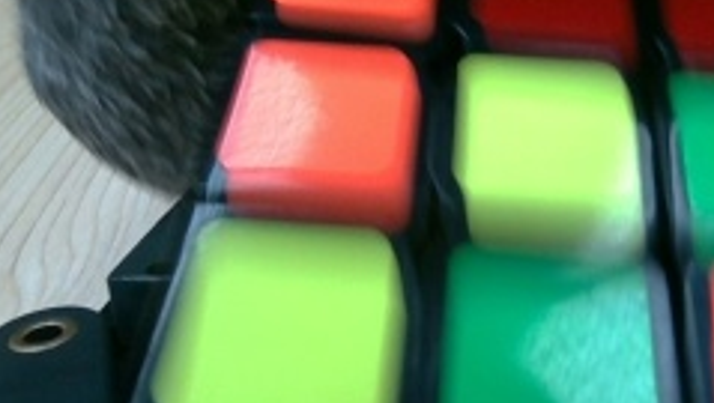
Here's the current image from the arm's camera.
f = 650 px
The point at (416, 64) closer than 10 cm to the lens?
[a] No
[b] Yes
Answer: [b] Yes
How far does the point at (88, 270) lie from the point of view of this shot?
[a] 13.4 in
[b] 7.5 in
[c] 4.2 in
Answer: [b] 7.5 in
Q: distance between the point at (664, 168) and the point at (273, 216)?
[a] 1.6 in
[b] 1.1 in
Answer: [a] 1.6 in
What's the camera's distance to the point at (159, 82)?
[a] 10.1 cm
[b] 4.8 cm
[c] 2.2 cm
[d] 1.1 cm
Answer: [a] 10.1 cm
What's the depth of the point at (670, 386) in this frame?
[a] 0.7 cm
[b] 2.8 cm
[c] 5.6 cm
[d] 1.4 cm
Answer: [c] 5.6 cm
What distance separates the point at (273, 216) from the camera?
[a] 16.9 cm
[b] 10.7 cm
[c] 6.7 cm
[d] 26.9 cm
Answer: [c] 6.7 cm
